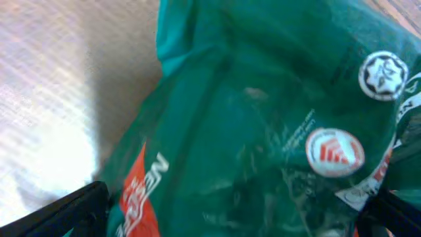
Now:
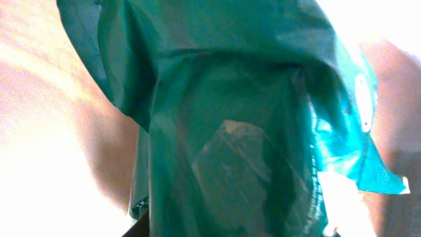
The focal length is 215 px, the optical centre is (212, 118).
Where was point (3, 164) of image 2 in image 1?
[74, 104]
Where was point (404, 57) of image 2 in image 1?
out of view
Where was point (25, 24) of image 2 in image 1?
out of view
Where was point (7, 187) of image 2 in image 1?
[78, 137]
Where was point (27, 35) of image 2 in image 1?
out of view
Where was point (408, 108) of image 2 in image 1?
out of view
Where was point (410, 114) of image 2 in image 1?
out of view
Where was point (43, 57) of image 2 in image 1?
out of view
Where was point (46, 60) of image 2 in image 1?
out of view
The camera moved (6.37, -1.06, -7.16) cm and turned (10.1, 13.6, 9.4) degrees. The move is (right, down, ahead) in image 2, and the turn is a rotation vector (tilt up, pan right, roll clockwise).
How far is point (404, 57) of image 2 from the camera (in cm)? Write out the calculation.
Same point in image 1: out of view, so can't triangulate
Depth by eye: about 38.5 cm
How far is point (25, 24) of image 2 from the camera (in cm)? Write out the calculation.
Same point in image 1: out of view, so can't triangulate
Depth by eye: about 17.5 cm
